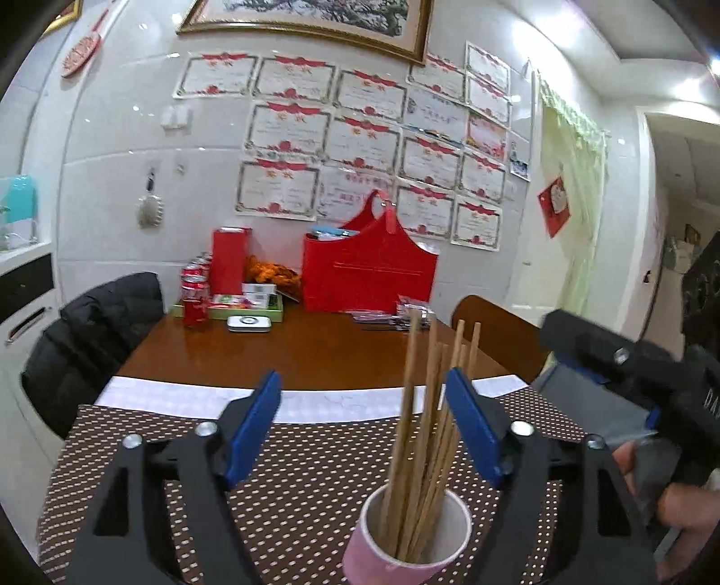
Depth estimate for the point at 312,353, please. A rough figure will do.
about 55cm
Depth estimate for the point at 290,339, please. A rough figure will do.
about 59cm
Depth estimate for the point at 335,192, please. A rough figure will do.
about 88cm
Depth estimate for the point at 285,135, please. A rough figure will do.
about 76cm
